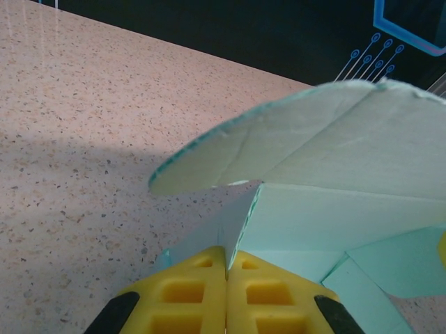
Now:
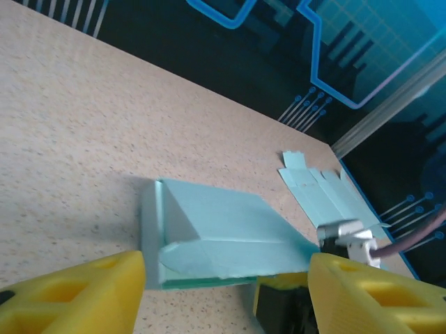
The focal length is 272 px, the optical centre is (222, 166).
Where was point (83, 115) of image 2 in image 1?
[17, 124]
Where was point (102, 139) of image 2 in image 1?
[51, 160]
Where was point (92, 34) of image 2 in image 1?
[53, 4]
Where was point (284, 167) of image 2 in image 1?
hidden
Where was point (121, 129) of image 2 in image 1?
[89, 136]
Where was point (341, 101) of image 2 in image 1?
[418, 48]
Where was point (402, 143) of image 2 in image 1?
out of view
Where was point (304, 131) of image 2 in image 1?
hidden
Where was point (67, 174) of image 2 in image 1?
out of view
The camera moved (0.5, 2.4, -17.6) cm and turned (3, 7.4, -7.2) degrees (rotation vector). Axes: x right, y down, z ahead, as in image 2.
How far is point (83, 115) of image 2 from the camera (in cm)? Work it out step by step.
In image 1: (17, 124)
Lens distortion: small
Without the rotation = (17, 124) rotated by (-3, -7.4, 7.2) degrees = (-35, 104)
Shift in x = -35 − 83 = -118 px
Pixels from centre = -35 − 222 = -257 px
Depth = (focal length × move right − pixels from centre × move ahead) ÷ shift = (272 × 0.5 − (-257) × (-17.6)) ÷ (-118) = (136 − 4523.2) ÷ (-118) = -4387.2 ÷ (-118) = 37.2 cm
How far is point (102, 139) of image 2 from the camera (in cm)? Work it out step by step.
In image 1: (51, 160)
Lens distortion: small
Without the rotation = (51, 160) rotated by (-3, -7.4, 7.2) degrees = (-1, 149)
Shift in x = -1 − 102 = -103 px
Pixels from centre = -1 − 222 = -223 px
Depth = (focal length × move right − pixels from centre × move ahead) ÷ shift = (272 × 0.5 − (-223) × (-17.6)) ÷ (-103) = (136 − 3924.8) ÷ (-103) = -3788.8 ÷ (-103) = 36.8 cm
